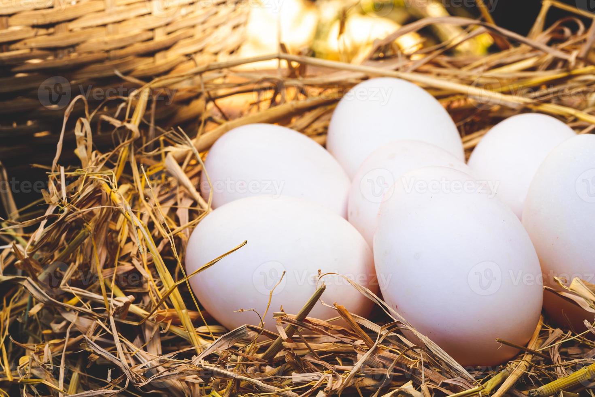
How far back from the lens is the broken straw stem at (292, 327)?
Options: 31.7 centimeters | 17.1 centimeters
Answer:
17.1 centimeters
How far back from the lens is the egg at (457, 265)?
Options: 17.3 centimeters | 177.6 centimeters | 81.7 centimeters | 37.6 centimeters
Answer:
17.3 centimeters
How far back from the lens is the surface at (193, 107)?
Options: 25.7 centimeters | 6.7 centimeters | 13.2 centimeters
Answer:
25.7 centimeters
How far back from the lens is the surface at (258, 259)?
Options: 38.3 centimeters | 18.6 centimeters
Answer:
18.6 centimeters
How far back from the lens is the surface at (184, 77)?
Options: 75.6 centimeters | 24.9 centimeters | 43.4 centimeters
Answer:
24.9 centimeters
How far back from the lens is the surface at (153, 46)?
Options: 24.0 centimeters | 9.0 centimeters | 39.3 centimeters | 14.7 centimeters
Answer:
24.0 centimeters
